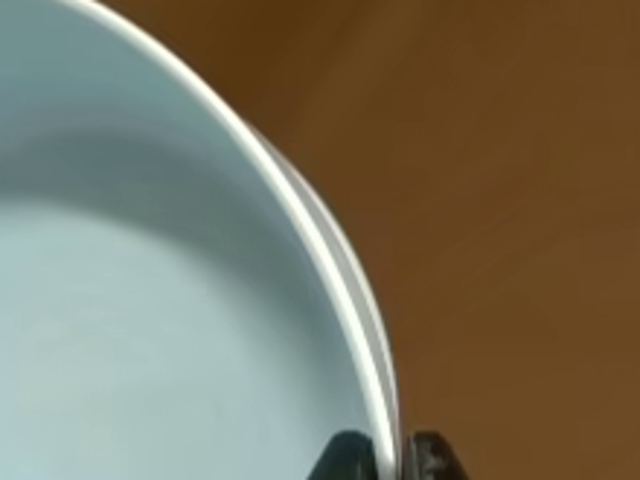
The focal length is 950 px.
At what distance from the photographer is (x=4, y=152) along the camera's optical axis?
0.420ft

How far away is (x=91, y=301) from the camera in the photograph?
126mm

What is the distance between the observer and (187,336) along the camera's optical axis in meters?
0.122

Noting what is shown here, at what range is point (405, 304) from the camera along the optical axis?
548 millimetres

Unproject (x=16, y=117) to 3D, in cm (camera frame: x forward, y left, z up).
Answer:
(12.6, 4.0, 1.6)

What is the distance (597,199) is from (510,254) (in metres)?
0.057

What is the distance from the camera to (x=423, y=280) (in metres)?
0.541

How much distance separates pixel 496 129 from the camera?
0.516 metres

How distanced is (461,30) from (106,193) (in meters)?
0.432

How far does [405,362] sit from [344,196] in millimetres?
104

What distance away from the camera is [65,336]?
4.97 inches

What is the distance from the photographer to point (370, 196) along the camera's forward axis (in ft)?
1.846

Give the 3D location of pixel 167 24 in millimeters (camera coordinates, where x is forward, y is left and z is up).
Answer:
(487, 79, 112)

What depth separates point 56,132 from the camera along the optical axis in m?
0.125

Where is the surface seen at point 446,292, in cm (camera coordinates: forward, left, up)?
(53.3, -7.2, -2.8)
